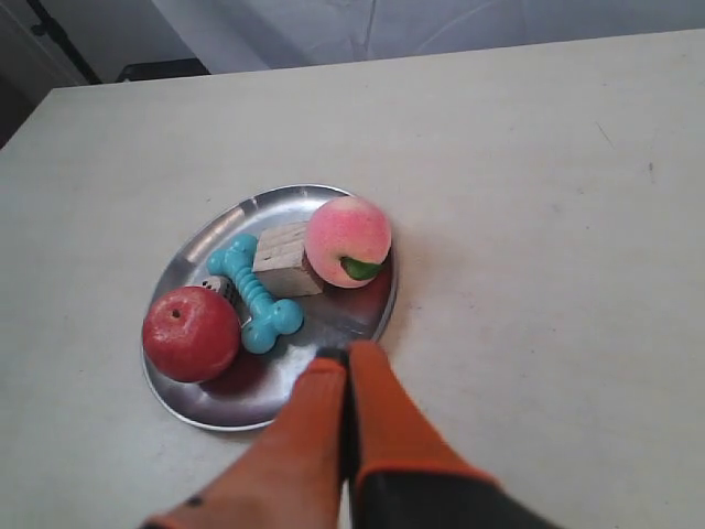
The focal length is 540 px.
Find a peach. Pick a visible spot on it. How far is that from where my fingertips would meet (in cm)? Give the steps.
Where the fingertips would meet: at (348, 385), depth ≈ 12.0 cm
Peach: at (348, 230), depth ≈ 44.5 cm
Forward = object depth - fingertip depth = 44.5 - 12.0 = 32.5 cm
Right of the fingertips ≈ -0.1 cm
Down from the fingertips ≈ -4.0 cm
Total distance = sqrt(forward^2 + right^2 + down^2) = sqrt(32.5^2 + (-0.1)^2 + (-4.0)^2) = 32.7 cm
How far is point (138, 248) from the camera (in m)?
0.649
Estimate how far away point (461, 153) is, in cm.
56.0
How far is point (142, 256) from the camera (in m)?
0.636
